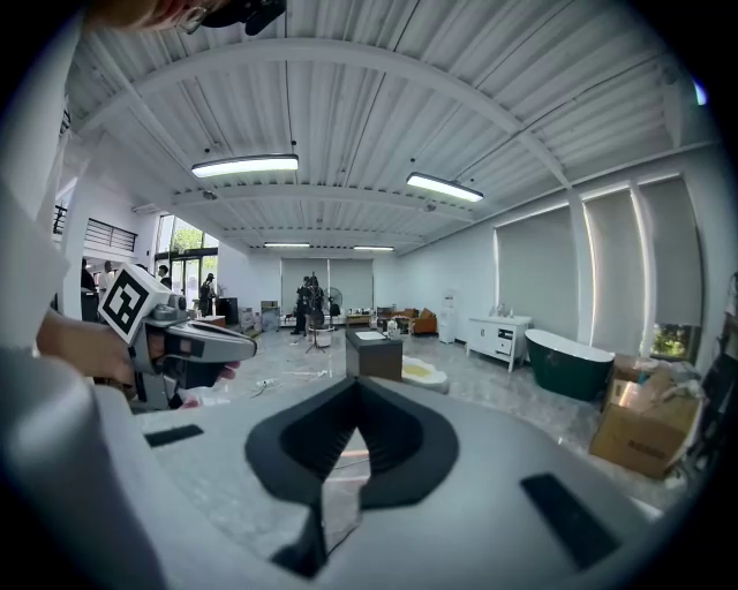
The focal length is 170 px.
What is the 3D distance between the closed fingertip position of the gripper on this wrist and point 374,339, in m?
1.916

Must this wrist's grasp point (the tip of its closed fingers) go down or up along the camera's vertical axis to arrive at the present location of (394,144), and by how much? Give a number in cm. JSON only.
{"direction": "up", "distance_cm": 175.0}

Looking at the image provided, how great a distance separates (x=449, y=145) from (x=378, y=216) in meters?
2.178

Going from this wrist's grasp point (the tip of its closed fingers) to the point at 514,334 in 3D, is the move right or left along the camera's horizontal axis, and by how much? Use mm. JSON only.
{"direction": "right", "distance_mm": 2390}

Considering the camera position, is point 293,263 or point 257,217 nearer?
point 257,217

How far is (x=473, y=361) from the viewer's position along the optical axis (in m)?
2.771

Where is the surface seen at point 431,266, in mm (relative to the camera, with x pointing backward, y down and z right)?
(-4887, -791, 2050)

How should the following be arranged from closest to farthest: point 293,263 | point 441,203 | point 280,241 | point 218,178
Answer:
point 218,178 < point 441,203 < point 280,241 < point 293,263

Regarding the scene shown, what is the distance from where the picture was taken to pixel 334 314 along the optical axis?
20.052ft

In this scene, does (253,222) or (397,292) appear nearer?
(253,222)

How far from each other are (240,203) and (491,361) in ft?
17.891

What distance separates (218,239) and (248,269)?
201.1 cm

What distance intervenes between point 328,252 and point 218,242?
164.26 inches

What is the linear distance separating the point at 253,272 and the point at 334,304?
3.122 meters

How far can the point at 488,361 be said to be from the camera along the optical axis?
105.04 inches

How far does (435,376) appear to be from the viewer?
203.9cm

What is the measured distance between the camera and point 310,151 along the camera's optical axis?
5.471 feet

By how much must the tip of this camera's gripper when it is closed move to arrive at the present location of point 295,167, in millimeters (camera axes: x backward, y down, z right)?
(-1405, -1369, -689)

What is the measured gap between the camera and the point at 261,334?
4.712 meters

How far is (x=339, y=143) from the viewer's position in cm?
158.3

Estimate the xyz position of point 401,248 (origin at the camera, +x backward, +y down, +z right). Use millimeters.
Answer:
(-5798, -1563, 1358)

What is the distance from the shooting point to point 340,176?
2.207 metres

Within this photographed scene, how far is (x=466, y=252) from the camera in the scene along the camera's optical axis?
3696 millimetres

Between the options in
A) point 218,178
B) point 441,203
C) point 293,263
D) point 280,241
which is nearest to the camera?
point 218,178

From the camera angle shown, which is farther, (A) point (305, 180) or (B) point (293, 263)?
(B) point (293, 263)

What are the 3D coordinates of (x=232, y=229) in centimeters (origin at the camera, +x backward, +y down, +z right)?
(-365.7, -162.0, -330.6)

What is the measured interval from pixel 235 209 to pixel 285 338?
3.464m
